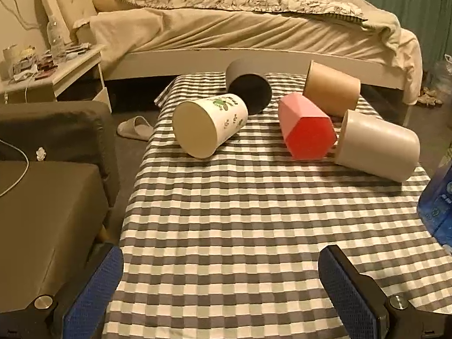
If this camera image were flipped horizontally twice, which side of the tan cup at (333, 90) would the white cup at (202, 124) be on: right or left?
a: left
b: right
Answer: a: left
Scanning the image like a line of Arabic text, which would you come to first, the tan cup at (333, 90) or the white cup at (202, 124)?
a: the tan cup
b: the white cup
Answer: a: the tan cup
